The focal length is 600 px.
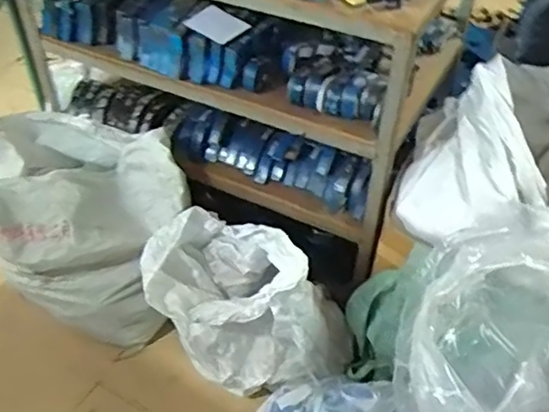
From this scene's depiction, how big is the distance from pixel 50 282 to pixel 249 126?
676 millimetres

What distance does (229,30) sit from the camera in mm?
1470

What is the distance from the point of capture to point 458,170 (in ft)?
4.57

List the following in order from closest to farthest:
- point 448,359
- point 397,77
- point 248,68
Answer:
point 448,359 < point 397,77 < point 248,68

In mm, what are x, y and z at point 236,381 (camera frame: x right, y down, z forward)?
(-100, 463, 1583)

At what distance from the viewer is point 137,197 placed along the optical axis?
1.55m

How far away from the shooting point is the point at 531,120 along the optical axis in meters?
1.63

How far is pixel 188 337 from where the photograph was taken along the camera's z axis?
5.152 feet

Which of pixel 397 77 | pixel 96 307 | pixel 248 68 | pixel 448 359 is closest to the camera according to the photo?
pixel 448 359

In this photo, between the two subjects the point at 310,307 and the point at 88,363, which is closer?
the point at 310,307

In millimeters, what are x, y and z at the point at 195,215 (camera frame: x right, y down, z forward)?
(-200, 24, 1522)

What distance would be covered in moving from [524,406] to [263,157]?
1171 millimetres

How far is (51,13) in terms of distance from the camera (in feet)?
5.01

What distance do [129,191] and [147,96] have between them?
31.8 cm

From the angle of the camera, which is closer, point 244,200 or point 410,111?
point 410,111

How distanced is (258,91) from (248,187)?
296 mm

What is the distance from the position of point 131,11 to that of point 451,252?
1126mm

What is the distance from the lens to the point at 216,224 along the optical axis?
156.9cm

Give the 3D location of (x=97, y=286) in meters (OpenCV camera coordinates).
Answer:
(-0.468, 0.212, 1.579)

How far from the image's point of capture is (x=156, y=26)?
4.721 feet

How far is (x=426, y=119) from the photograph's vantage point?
5.166 ft

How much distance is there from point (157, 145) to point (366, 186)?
54.7 cm

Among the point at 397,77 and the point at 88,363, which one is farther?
the point at 88,363
